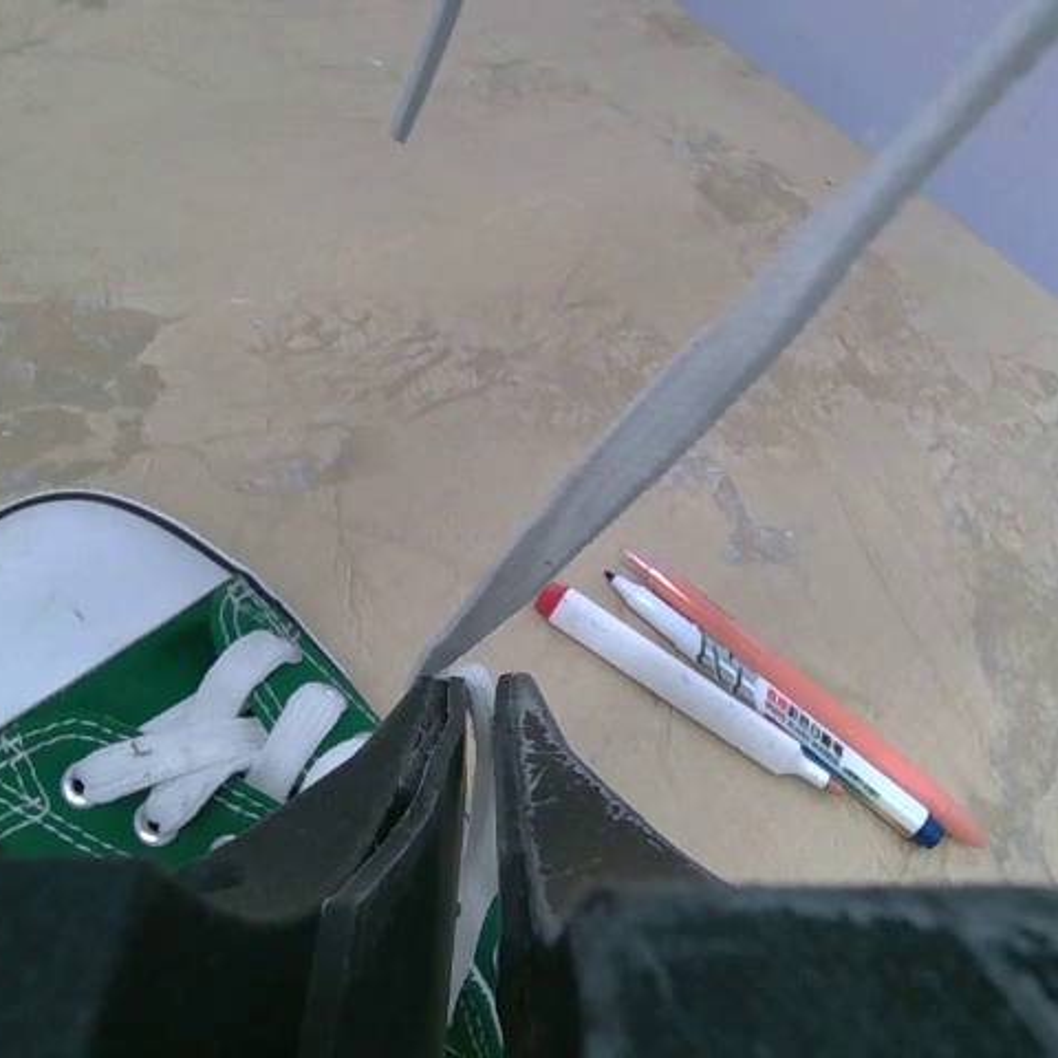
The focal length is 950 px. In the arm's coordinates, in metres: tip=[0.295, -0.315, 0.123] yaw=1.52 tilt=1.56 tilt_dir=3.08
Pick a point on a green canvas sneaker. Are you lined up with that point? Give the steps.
Green canvas sneaker: at (126, 704)
Spot straight below the gripper: (358, 930)
Offset right in the picture ~ -0.059 m
Offset up in the picture ~ 0.026 m
Picture right, in the arm's axes = (cos(yaw), sin(yaw)) = (cos(1.52), sin(1.52)) = (0.051, 0.999)
Picture up, in the arm's axes = (-sin(yaw), cos(yaw)) = (-0.999, 0.051)
Move = offset right * picture right + offset up * picture up = -0.059 * (0.051, 0.999) + 0.026 * (-0.999, 0.051) = (-0.029, -0.058) m
Goal = tip + move = (0.295, -0.315) + (-0.029, -0.058) = (0.266, -0.373) m
Distance to move = sqrt((-0.029)**2 + (-0.058)**2) = 0.065 m
Lined up (within 0.02 m)? 0.065 >= 0.02, so no
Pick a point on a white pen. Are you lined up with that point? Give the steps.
White pen: at (580, 618)
Spot straight below the gripper: (358, 930)
Offset right in the picture ~ 0.056 m
Offset up in the picture ~ 0.096 m
Picture right, in the arm's axes = (cos(yaw), sin(yaw)) = (cos(1.52), sin(1.52)) = (0.051, 0.999)
Picture up, in the arm's axes = (-sin(yaw), cos(yaw)) = (-0.999, 0.051)
Move = offset right * picture right + offset up * picture up = 0.056 * (0.051, 0.999) + 0.096 * (-0.999, 0.051) = (-0.093, 0.061) m
Goal = tip + move = (0.295, -0.315) + (-0.093, 0.061) = (0.202, -0.254) m
Distance to move = sqrt((-0.093)**2 + 0.061**2) = 0.111 m
Lined up (within 0.02 m)? 0.111 >= 0.02, so no
